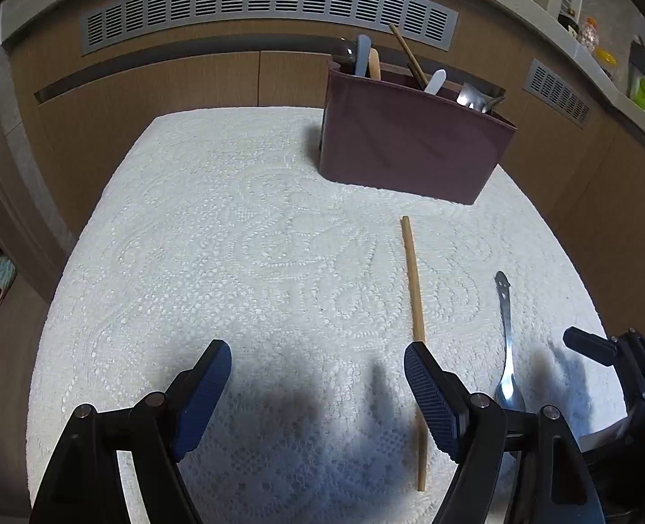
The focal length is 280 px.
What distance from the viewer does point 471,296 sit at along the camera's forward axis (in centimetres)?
19.1

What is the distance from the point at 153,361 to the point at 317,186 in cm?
19.5

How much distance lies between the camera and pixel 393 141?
21.8cm

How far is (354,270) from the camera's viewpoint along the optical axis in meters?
0.19

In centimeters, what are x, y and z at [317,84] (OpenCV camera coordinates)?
(-0.7, -27.4, 36.1)

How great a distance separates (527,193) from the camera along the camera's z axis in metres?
0.58

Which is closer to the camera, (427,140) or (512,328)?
(512,328)

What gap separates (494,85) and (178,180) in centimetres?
53.9

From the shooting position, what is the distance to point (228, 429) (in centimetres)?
11.5

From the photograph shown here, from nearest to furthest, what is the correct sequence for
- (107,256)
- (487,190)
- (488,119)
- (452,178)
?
(107,256), (488,119), (452,178), (487,190)

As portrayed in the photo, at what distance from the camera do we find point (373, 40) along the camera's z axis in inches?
12.09

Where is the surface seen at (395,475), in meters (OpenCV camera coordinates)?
(0.039, 0.111, 0.108)

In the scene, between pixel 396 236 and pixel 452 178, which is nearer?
pixel 396 236

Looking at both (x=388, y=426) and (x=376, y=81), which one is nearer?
(x=388, y=426)

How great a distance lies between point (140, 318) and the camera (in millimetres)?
143

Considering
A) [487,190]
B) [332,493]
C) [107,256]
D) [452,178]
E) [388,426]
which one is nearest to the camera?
[332,493]

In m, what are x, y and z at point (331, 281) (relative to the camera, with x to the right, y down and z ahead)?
(0.006, 0.013, 0.182)

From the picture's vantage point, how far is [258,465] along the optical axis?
105 millimetres

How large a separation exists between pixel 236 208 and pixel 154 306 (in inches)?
4.05

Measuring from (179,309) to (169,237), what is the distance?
0.07 m

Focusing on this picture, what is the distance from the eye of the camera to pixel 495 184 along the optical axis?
0.32 metres

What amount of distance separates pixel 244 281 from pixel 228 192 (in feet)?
0.32

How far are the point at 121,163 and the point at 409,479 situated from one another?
39.0 centimetres
